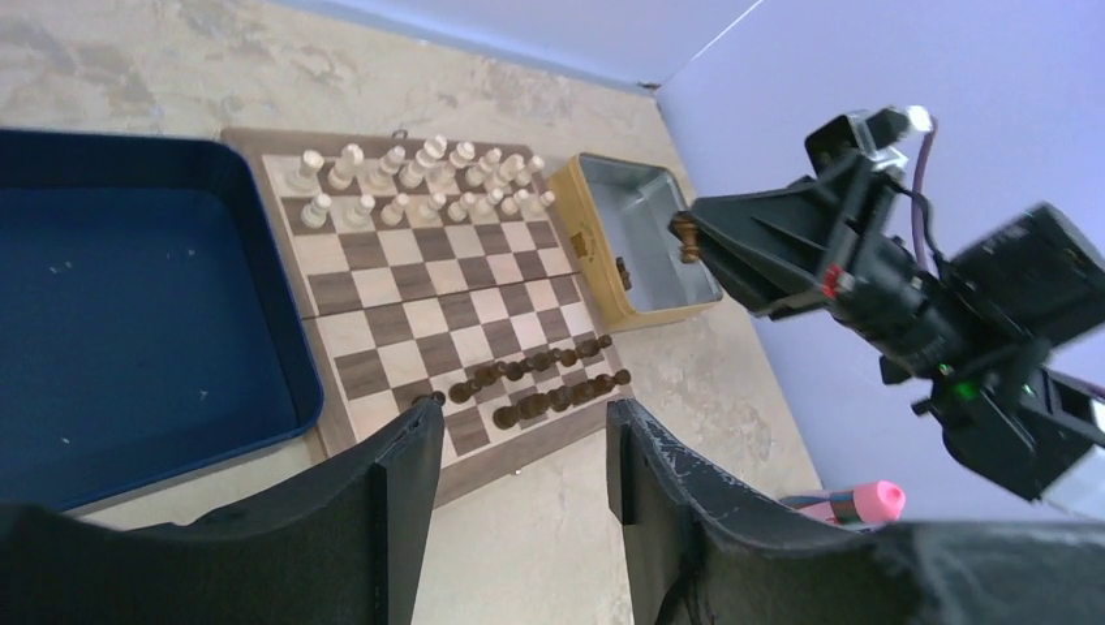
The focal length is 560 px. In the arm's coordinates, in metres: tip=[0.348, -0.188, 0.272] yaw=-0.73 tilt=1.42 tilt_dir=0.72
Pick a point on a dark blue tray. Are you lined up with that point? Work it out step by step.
Dark blue tray: pixel (159, 376)
Spot straight below the gripper: (270, 544)
Offset right in the image ~ -0.081 m
Offset up in the image ~ 0.080 m
Image right, in the arm's axes = (cos(yaw), sin(yaw)) = (cos(-0.73), sin(-0.73)) = (0.745, -0.667)
Image up, in the arm's axes = (-sin(yaw), cos(yaw)) = (0.667, 0.745)
Move = offset right * image right + offset up * image up = -0.081 * (0.745, -0.667) + 0.080 * (0.667, 0.745) = (-0.007, 0.114) m
Target = tip + move = (0.348, -0.188) + (-0.007, 0.114) = (0.341, -0.074) m
Distance to move = sqrt((-0.007)**2 + 0.114**2) = 0.114 m
Lined up (within 0.02 m)? 0.114 >= 0.02, so no
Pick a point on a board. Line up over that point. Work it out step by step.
Board: pixel (431, 296)
Spot straight below the gripper: (270, 544)
Offset right in the image ~ 0.063 m
Offset up in the image ~ 0.181 m
Image right, in the arm's axes = (cos(yaw), sin(yaw)) = (cos(-0.73), sin(-0.73)) = (0.745, -0.667)
Image up, in the arm's axes = (-sin(yaw), cos(yaw)) = (0.667, 0.745)
Move = offset right * image right + offset up * image up = 0.063 * (0.745, -0.667) + 0.181 * (0.667, 0.745) = (0.168, 0.093) m
Target = tip + move = (0.348, -0.188) + (0.168, 0.093) = (0.516, -0.095) m
Distance to move = sqrt(0.168**2 + 0.093**2) = 0.192 m
Lined up to begin with (within 0.02 m)? 0.192 >= 0.02, so no
